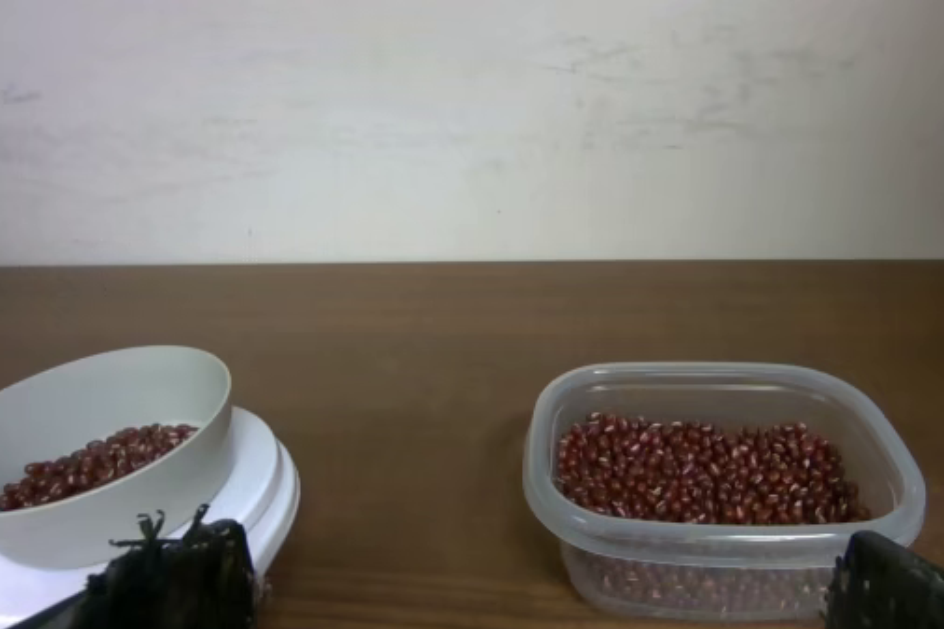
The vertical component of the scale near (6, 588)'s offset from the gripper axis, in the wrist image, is 13 centimetres down.
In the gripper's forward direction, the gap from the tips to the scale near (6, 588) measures 11 centimetres.
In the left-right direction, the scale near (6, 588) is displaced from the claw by 23 centimetres left.
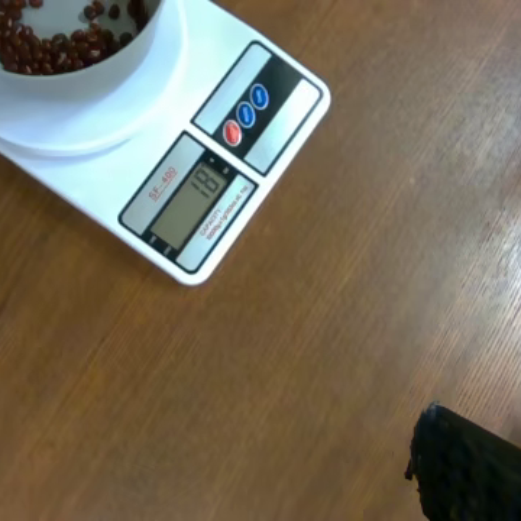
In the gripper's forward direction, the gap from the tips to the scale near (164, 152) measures 21 centimetres.
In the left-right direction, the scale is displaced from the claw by 2 centimetres left.
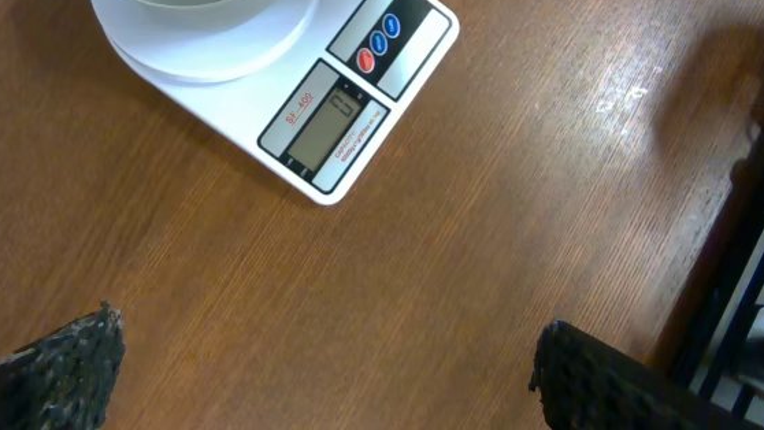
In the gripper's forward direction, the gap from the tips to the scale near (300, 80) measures 21 centimetres.
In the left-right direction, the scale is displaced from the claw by 2 centimetres left.
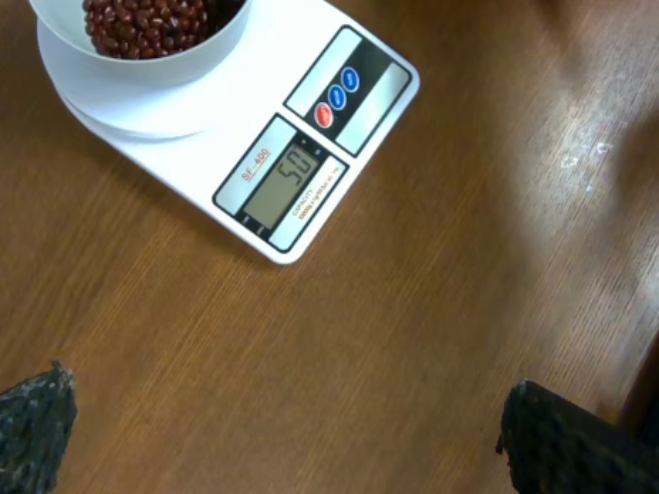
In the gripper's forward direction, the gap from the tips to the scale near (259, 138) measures 21 centimetres.
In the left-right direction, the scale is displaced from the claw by 2 centimetres left.
